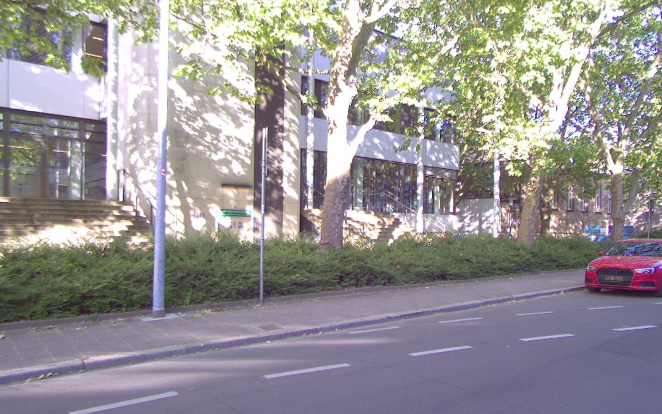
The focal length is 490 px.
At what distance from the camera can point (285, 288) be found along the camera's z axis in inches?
385

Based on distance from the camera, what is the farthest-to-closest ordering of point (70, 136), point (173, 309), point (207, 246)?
1. point (70, 136)
2. point (207, 246)
3. point (173, 309)

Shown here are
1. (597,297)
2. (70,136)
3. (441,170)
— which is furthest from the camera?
(441,170)

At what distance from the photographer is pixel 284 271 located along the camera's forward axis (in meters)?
10.2

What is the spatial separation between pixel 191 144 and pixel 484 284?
10.5 metres

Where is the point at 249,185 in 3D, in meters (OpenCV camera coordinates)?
(-3.03, -0.77, 18.31)

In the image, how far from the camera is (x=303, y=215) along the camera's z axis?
21210 millimetres

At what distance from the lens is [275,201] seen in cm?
1917

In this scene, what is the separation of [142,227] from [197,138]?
3759 mm

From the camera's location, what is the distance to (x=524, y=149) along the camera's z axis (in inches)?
584

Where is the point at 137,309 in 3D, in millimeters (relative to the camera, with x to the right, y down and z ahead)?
(-3137, 1598, 7909)

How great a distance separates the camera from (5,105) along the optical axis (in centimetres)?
1767

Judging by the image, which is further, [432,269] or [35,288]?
[432,269]

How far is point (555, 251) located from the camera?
16972mm

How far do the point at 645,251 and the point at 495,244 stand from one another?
450cm

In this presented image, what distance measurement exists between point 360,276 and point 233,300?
3.39 m

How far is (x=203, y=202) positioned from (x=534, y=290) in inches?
434

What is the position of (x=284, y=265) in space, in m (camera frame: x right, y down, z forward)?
(-0.97, 1.19, 10.23)

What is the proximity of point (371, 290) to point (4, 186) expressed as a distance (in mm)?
14560

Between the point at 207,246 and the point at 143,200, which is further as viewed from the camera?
the point at 143,200

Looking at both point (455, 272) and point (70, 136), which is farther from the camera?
point (70, 136)

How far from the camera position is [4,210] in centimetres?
1361

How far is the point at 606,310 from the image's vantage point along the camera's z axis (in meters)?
9.55
